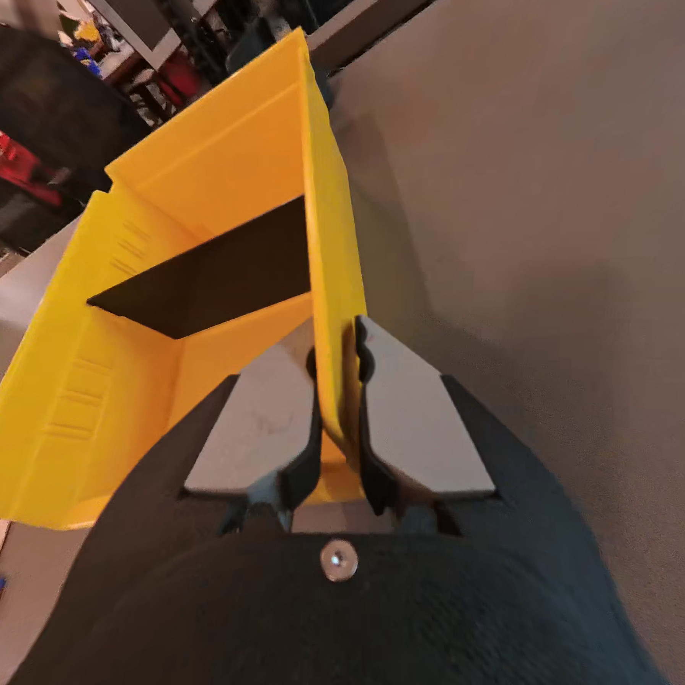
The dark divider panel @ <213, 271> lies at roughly 21.4 cm from the camera.
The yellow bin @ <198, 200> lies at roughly 30.0 cm from the camera.
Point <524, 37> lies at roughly 26.8 cm from the camera.
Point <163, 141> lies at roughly 25.8 cm from the camera.
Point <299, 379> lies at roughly 9.3 cm from the camera.
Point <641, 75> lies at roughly 20.2 cm from the camera.
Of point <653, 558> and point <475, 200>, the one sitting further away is point <475, 200>.
